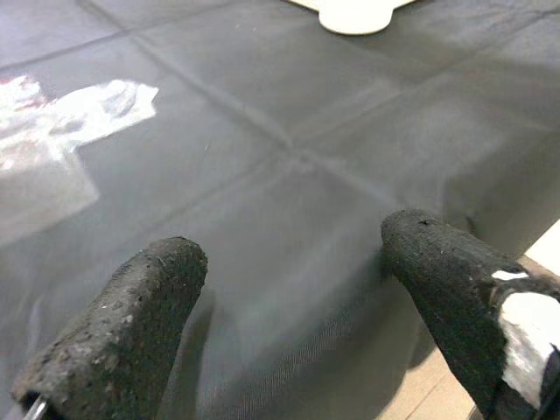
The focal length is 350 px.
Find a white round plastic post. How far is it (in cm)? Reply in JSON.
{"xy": [343, 17], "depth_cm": 25.1}
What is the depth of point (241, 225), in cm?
14.3
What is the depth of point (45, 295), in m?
0.126
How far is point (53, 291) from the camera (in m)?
0.126
